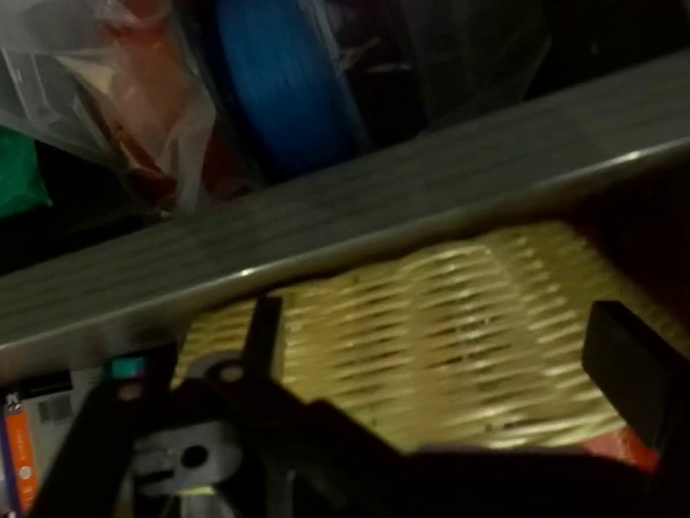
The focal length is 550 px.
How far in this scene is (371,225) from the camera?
16.1 centimetres

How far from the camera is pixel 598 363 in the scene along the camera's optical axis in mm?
156

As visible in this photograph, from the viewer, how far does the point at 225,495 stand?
0.110m

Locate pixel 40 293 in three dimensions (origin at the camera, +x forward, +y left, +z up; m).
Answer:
(0.186, 0.104, -0.012)

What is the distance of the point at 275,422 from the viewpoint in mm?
92

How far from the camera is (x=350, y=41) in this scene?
31.5cm

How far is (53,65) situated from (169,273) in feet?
0.750

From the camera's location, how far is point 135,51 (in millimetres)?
313

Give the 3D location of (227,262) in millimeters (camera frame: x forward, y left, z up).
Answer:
(170, 36, -1)

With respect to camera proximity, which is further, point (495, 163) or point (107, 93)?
point (107, 93)

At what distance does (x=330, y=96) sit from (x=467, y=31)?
0.086 metres

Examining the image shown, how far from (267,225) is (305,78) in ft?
0.621

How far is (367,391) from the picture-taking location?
18.1 cm

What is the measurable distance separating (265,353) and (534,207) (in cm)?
10.1

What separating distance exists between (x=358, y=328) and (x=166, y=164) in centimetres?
19.8

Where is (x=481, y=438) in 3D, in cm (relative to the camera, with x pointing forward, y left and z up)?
(16.5, -4.1, -5.3)

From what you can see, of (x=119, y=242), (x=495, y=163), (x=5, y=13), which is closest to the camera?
(x=495, y=163)

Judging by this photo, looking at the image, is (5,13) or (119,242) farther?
(5,13)

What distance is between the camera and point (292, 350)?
0.654 feet

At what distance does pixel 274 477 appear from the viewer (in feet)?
0.307

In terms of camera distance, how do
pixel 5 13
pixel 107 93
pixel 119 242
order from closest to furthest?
pixel 119 242 → pixel 5 13 → pixel 107 93

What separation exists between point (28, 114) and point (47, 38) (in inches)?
1.83

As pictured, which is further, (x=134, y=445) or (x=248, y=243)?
(x=248, y=243)
